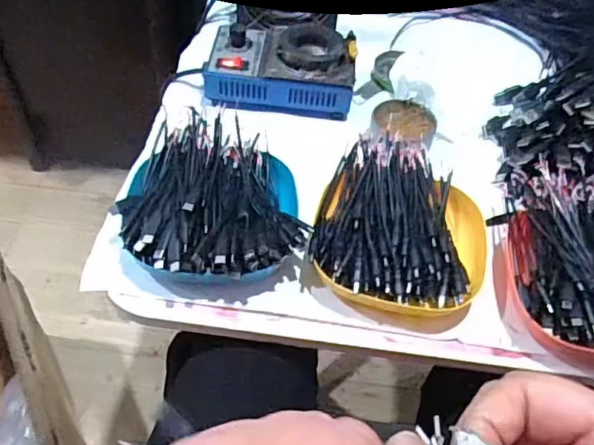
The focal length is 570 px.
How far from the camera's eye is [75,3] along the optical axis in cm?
82.2

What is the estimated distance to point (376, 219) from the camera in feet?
1.489

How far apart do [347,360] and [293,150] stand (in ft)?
1.583

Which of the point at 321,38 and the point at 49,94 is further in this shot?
the point at 49,94

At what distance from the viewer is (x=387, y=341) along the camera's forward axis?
436mm

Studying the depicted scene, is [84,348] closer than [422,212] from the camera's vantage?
No

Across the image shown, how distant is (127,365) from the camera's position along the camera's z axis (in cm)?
95.6

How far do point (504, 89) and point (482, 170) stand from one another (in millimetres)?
133

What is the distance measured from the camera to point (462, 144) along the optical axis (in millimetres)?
583

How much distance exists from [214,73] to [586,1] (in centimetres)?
46.6

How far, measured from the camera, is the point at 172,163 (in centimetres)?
48.2

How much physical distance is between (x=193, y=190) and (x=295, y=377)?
204 millimetres

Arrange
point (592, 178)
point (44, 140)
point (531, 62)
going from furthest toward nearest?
point (44, 140), point (531, 62), point (592, 178)

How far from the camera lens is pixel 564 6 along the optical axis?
705 millimetres

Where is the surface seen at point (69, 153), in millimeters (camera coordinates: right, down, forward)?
(-456, -138, 1150)

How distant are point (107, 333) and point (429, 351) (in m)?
0.689

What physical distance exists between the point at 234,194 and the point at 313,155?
13.1cm

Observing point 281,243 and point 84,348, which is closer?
point 281,243

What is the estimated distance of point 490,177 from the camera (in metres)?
0.553

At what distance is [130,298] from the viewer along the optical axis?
0.443 m

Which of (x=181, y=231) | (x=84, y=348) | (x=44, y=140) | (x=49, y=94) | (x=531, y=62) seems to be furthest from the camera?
(x=44, y=140)

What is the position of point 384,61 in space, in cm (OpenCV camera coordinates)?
(9.8, -18.1, 64.5)

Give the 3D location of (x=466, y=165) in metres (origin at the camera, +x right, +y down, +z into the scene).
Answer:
(0.167, -0.056, 0.566)
